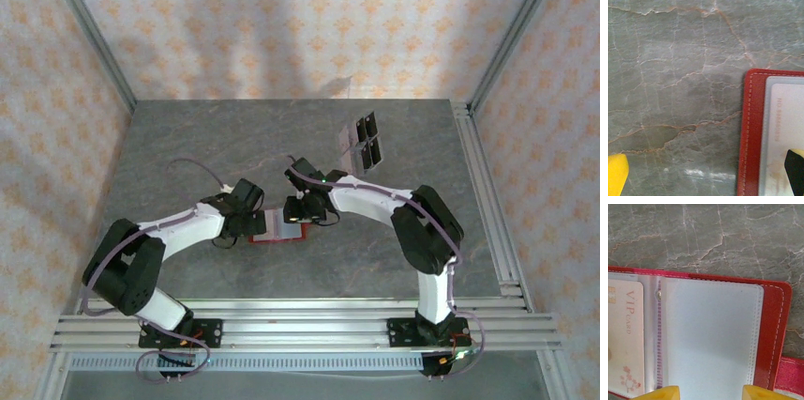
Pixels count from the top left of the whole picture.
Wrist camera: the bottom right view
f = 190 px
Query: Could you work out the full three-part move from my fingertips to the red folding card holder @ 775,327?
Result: 35 millimetres to the right; 23 millimetres up; 24 millimetres forward.
